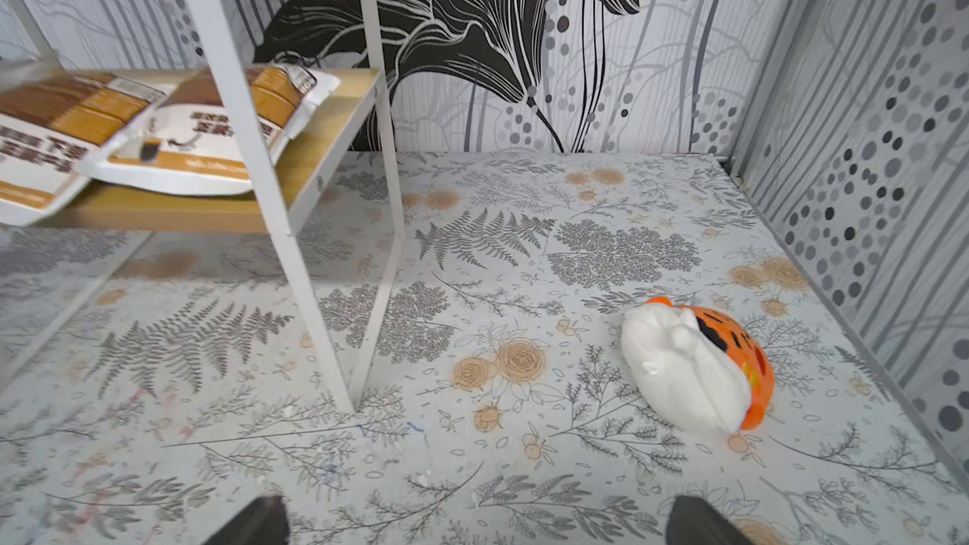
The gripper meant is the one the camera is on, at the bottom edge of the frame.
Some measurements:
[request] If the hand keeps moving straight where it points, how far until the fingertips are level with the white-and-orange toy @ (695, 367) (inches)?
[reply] Still 5.6 inches.
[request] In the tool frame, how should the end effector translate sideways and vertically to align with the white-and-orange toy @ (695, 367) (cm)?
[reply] Move the gripper 13.0 centimetres right and 6.9 centimetres down.
